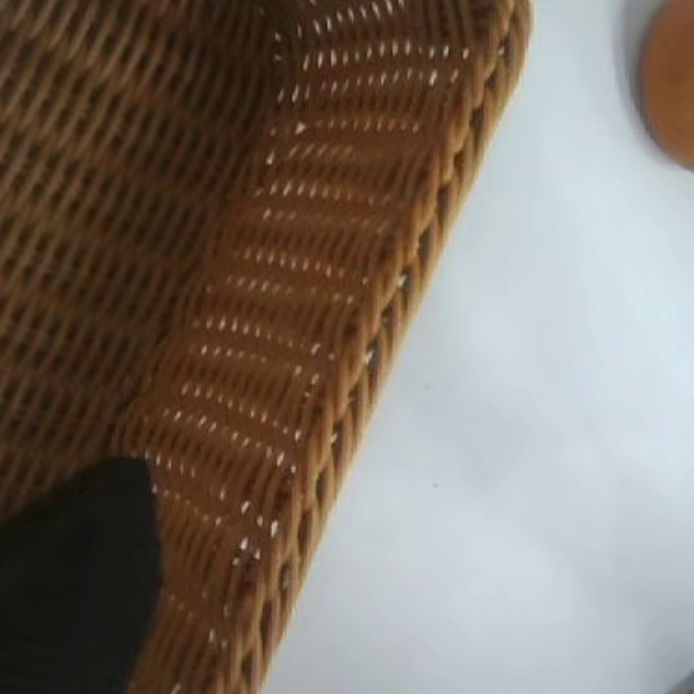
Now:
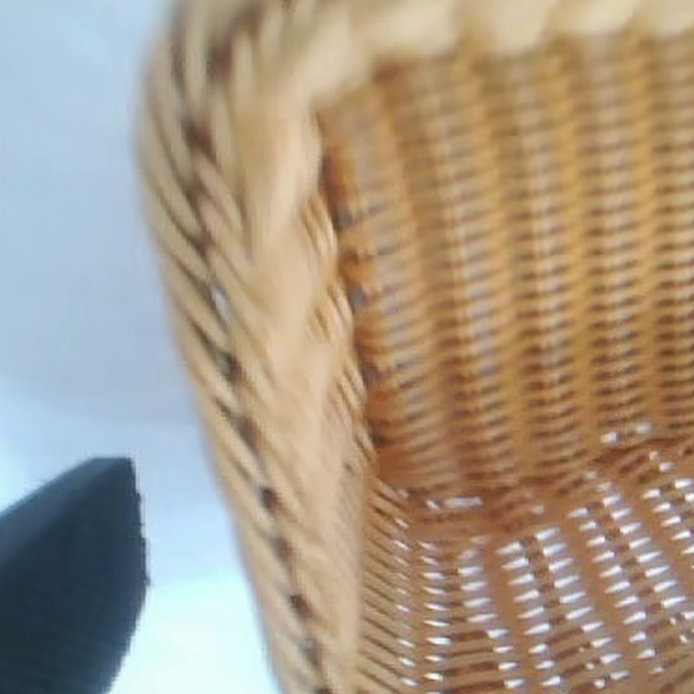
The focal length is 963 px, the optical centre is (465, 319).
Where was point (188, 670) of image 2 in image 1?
out of view
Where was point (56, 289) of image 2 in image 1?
out of view
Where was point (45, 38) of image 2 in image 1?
out of view
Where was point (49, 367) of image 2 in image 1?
out of view
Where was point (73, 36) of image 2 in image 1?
out of view
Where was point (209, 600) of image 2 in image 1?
out of view
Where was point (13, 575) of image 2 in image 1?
on the gripper
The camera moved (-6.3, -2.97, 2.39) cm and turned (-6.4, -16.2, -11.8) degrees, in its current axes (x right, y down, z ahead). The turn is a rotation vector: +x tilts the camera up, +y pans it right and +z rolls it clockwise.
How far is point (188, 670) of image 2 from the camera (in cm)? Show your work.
Match in image 1: out of view, so can't triangulate
Estimated depth ≈ 30.4 cm
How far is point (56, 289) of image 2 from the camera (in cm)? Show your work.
Match in image 1: out of view, so can't triangulate
Estimated depth ≈ 25.1 cm
